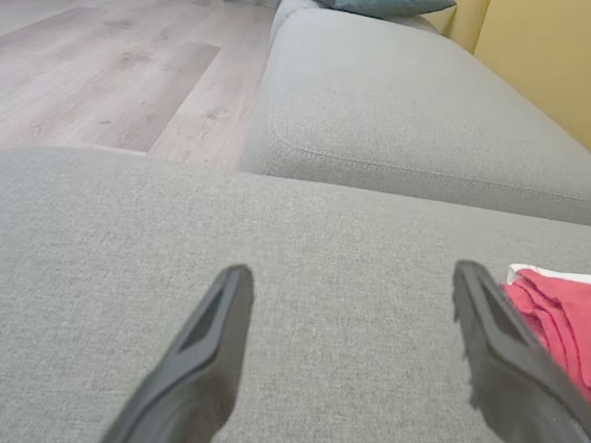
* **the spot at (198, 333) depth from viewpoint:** 9 centimetres
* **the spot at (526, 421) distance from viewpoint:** 7 centimetres
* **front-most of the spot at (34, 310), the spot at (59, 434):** the spot at (59, 434)
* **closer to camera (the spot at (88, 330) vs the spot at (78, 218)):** the spot at (88, 330)
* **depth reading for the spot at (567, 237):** 44 centimetres
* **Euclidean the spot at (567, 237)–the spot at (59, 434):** 42 centimetres
